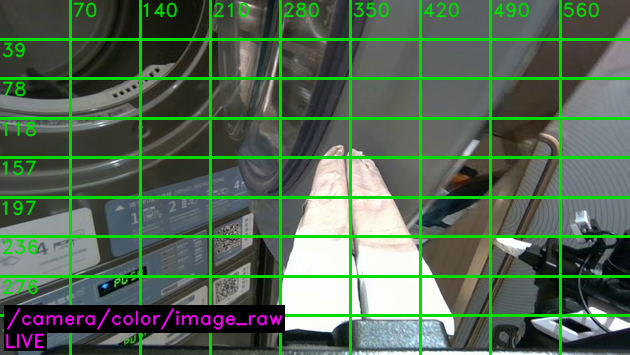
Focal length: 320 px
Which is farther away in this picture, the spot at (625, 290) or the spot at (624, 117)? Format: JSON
{"result": "spot at (624, 117)"}
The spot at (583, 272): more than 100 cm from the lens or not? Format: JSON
{"result": false}
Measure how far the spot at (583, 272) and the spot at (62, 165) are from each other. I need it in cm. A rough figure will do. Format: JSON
{"result_cm": 76}
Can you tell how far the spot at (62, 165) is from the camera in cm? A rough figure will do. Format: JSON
{"result_cm": 41}
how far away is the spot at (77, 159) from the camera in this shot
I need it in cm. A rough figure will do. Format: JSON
{"result_cm": 42}
